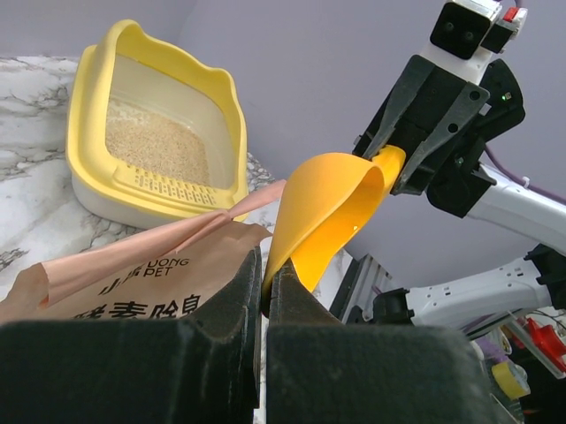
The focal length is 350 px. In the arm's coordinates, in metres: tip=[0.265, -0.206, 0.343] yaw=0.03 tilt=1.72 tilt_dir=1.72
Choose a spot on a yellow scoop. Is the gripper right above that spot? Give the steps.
Yellow scoop: at (334, 192)
Spot straight below the gripper: (270, 259)
Gap right in the picture ≈ 0.008 m
Gap up in the picture ≈ 0.017 m
Picture right, in the arm's axes = (cos(yaw), sin(yaw)) = (cos(0.03), sin(0.03)) = (1.000, 0.030)
Picture up, in the arm's axes = (-sin(yaw), cos(yaw)) = (-0.030, 1.000)
Move = gap right × picture right + gap up × picture up = 0.008 × (1.000, 0.030) + 0.017 × (-0.030, 1.000) = (0.007, 0.017) m
Target = tip + move = (0.265, -0.206) + (0.007, 0.017) = (0.272, -0.189) m
Length of the move = √(0.007² + 0.017²) = 0.018 m
Lined up (within 0.02 m)? 0.018 < 0.02, so yes
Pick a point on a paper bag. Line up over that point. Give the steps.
Paper bag: at (160, 273)
Spot straight below the gripper: (270, 259)
Gap right in the picture ≈ -0.024 m
Gap up in the picture ≈ 0.047 m (as if seen from straight overhead; perspective puts the point's pixel below the landing spot)
Picture right, in the arm's axes = (cos(yaw), sin(yaw)) = (cos(0.03), sin(0.03)) = (1.000, 0.030)
Picture up, in the arm's axes = (-sin(yaw), cos(yaw)) = (-0.030, 1.000)
Move = gap right × picture right + gap up × picture up = -0.024 × (1.000, 0.030) + 0.047 × (-0.030, 1.000) = (-0.025, 0.046) m
Target = tip + move = (0.265, -0.206) + (-0.025, 0.046) = (0.240, -0.160) m
Length of the move = √((-0.025)² + 0.046²) = 0.052 m
Already lined up (within 0.02 m)? 0.052 ≥ 0.02, so no
